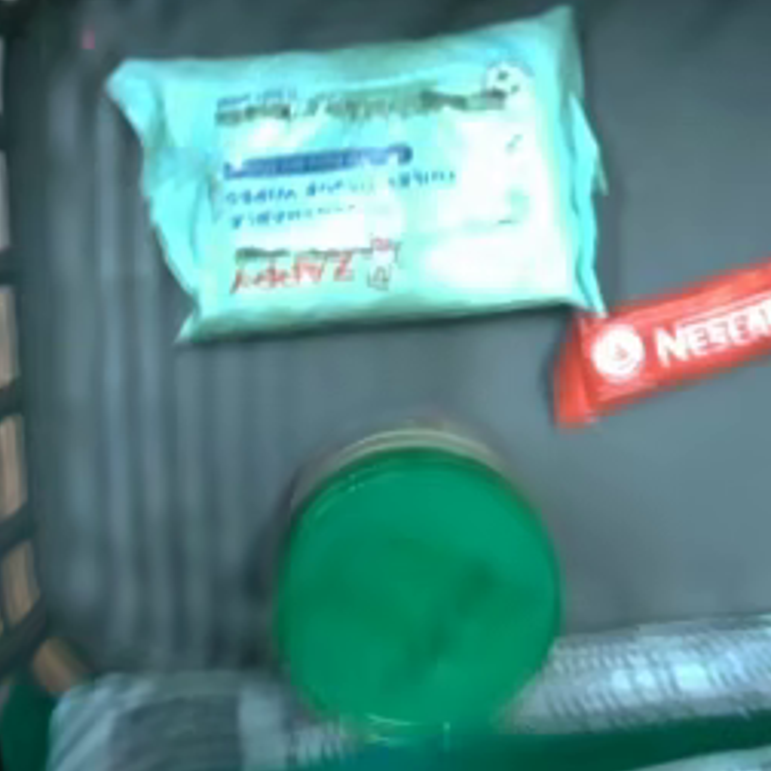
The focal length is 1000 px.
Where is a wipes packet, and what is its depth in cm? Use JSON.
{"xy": [368, 175], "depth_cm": 26.2}
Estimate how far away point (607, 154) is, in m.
0.29
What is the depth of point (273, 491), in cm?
29.3
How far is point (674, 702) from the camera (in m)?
0.26
